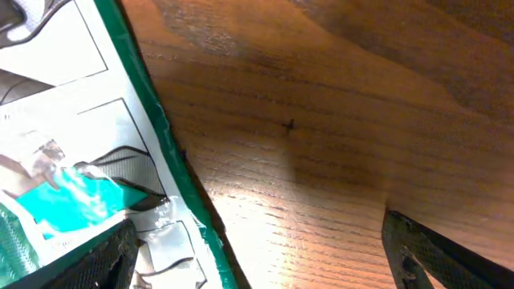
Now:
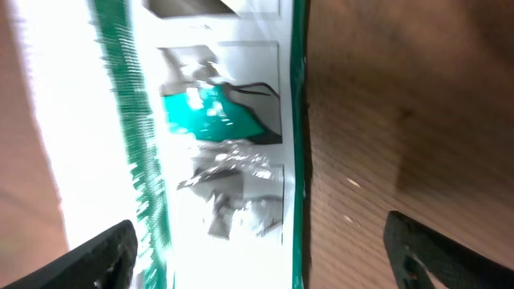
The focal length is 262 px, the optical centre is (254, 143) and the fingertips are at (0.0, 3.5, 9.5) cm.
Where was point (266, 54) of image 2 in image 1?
[111, 114]
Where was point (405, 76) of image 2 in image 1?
[270, 88]
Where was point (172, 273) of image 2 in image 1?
out of view
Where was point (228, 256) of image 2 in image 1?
out of view
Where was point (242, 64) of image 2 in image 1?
[89, 135]
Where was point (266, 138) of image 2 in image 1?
[152, 200]
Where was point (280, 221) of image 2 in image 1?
[205, 282]
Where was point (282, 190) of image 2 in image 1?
[191, 249]
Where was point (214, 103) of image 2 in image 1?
[75, 187]
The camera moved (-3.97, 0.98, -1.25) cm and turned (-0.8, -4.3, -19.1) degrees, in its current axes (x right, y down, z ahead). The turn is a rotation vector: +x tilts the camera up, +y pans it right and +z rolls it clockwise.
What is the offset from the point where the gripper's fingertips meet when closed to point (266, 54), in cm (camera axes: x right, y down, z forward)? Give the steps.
In image 1: (111, 114)
Lens distortion: small
Corrected for the turn = (111, 114) rotated by (0.8, 4.3, 19.1) degrees = (152, 71)
Disparity in x = 152 - 266 = -114 px
Pixels from centre = 152 - 254 = -102 px
Depth = (focal length * move right - pixels from centre * move ahead) / disparity = (262 * (-3.97) - (-102) * (-1.25)) / (-114) = (-1040.14 - 127.5) / (-114) = -1167.64 / (-114) = 10.2 cm
Right of the camera = (x - centre x) * depth / focal length = (266 - 254) * 10.2 / 262 = 0.5 cm
Down from the camera = (y - centre y) * depth / focal length = (54 - 143) * 10.2 / 262 = -3.5 cm
From the fingertips = (right, down, depth) - fingertips = (0.5, -3.5, 10.2) - (0.0, 3.5, 9.5) = (0.5, -7.0, 0.7) cm
If I closed now, would that point be between the fingertips? no
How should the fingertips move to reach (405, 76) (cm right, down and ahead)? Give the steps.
In image 1: (270, 88)
Lens distortion: small
Corrected for the turn = (270, 88) rotated by (0.8, 4.3, 19.1) degrees = (308, 95)
Disparity in x = 308 - 405 = -97 px
Pixels from centre = 308 - 254 = 54 px
Depth = (focal length * move right - pixels from centre * move ahead) / disparity = (262 * (-3.97) - 54 * (-1.25)) / (-97) = (-1040.14 - (-67.5)) / (-97) = -972.64 / (-97) = 10.0 cm
Right of the camera = (x - centre x) * depth / focal length = (405 - 254) * 10.0 / 262 = 5.8 cm
Down from the camera = (y - centre y) * depth / focal length = (76 - 143) * 10.0 / 262 = -2.6 cm
From the fingertips = (right, down, depth) - fingertips = (5.8, -2.6, 10.0) - (0.0, 3.5, 9.5) = (5.8, -6.1, 0.5) cm
If I closed now, would that point be between the fingertips? no
